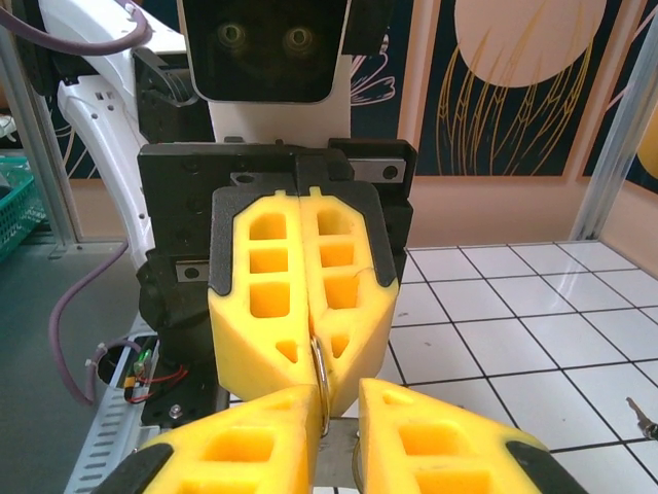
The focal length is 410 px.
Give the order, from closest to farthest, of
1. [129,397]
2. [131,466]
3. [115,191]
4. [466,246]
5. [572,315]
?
[131,466], [115,191], [129,397], [572,315], [466,246]

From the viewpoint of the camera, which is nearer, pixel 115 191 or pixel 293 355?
pixel 293 355

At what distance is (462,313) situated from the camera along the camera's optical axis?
0.585 meters

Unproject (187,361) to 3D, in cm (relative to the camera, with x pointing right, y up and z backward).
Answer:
(-15.7, -12.3, -45.1)

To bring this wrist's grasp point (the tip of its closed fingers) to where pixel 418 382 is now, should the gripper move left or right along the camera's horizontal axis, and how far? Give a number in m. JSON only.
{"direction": "right", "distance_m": 0.103}

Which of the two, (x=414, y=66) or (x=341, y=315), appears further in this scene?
(x=414, y=66)

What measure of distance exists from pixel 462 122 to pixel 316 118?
2.104ft

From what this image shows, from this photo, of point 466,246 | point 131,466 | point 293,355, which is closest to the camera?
point 131,466

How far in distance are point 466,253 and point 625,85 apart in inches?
16.48

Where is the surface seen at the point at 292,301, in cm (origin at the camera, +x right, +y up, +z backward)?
(-0.9, -1.3, -10.4)

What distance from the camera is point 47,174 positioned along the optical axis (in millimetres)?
642

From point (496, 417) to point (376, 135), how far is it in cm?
47.9

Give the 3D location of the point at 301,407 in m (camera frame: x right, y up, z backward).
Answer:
(-0.005, -0.029, -0.076)

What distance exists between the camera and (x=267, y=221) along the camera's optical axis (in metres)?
0.122

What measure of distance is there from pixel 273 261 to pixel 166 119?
17.2 centimetres

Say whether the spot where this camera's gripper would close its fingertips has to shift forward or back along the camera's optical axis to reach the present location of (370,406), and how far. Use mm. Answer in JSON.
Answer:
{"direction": "back", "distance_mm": 17}

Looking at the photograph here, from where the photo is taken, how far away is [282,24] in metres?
0.109

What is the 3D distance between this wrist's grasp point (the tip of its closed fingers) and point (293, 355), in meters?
0.015

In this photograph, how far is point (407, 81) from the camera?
0.672 metres

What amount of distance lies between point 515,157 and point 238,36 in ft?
2.529

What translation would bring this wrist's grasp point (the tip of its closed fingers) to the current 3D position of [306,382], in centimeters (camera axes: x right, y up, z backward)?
(-0.7, 0.5, 0.1)

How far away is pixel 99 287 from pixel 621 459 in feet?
2.234

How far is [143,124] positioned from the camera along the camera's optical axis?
26.4 cm

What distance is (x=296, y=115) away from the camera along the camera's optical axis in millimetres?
152

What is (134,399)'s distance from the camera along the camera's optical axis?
0.422 m

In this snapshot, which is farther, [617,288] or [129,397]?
[617,288]

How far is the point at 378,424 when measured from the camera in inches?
2.72
